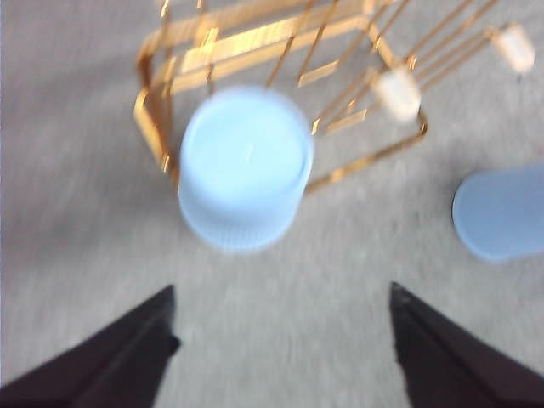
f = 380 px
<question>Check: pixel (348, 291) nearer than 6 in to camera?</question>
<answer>No.</answer>
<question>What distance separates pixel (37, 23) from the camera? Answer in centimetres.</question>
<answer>30.3 cm, roughly.</answer>
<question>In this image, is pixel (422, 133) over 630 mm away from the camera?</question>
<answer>No.</answer>
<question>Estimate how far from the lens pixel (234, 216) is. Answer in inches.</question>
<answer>7.5 in, roughly.</answer>
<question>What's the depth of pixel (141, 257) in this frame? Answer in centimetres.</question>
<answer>Close to 29.0 cm.</answer>
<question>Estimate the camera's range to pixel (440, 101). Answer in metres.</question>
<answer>About 0.369 m from the camera.</answer>
